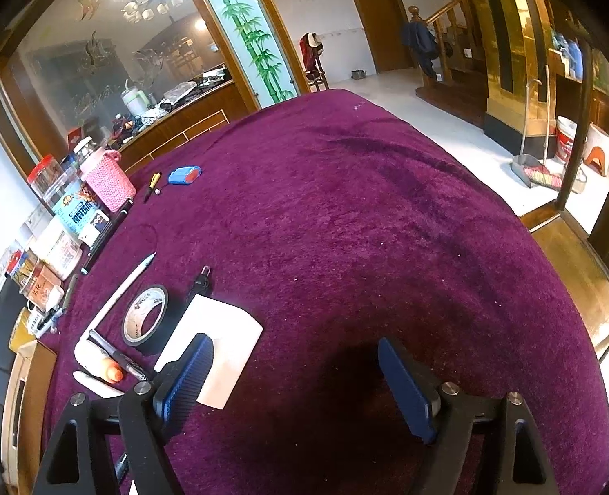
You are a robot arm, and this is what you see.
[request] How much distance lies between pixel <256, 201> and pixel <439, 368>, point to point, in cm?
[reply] 22 centimeters.
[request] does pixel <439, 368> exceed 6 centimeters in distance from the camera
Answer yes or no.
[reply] Yes.
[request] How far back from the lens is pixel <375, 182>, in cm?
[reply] 21 centimeters.
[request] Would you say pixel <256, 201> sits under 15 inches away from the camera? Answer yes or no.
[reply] Yes.
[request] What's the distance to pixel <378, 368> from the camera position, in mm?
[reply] 109 millimeters.
